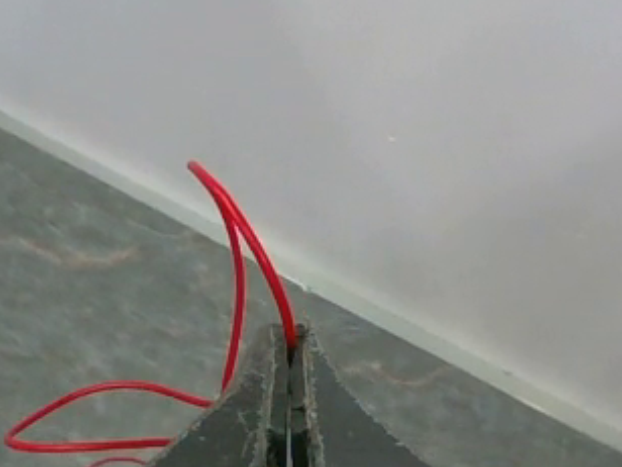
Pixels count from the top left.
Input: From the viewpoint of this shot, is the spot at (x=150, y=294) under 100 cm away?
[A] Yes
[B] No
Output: [A]
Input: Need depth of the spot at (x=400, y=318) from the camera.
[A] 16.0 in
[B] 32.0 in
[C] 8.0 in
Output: [B]
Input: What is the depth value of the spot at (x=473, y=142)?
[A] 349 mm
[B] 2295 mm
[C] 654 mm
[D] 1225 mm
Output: [C]
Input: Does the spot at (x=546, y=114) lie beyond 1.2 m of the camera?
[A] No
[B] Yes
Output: [A]
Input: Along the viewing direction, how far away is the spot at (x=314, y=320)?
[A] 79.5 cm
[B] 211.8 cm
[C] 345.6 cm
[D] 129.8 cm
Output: [A]
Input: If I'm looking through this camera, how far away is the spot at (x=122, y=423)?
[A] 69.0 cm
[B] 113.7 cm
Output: [A]
